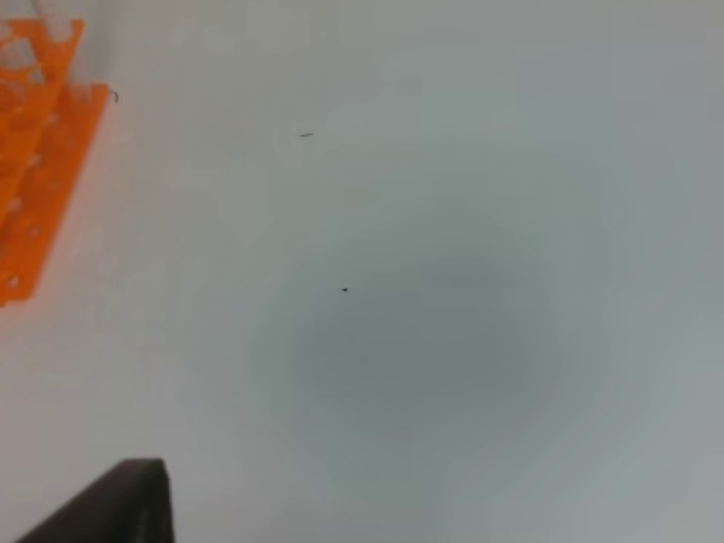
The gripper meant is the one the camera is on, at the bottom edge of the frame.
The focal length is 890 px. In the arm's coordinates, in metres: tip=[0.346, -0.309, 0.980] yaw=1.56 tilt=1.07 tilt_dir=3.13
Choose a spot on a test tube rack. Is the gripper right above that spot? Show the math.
Test tube rack: pixel (21, 131)
Going straight down, the gripper lands: below the image
Gap right in the image ≈ -0.208 m
Gap up in the image ≈ 0.308 m
Image right, in the arm's axes = (cos(yaw), sin(yaw)) = (cos(1.56), sin(1.56)) = (0.011, 1.000)
Image up, in the arm's axes = (-sin(yaw), cos(yaw)) = (-1.000, 0.011)
Move = gap right × image right + gap up × image up = -0.208 × (0.011, 1.000) + 0.308 × (-1.000, 0.011) = (-0.310, -0.205) m
Target = tip + move = (0.346, -0.309) + (-0.310, -0.205) = (0.036, -0.514) m
Distance to move = √((-0.310)² + (-0.205)²) = 0.372 m
Lined up (within 0.02 m)? 0.372 ≥ 0.02, so no
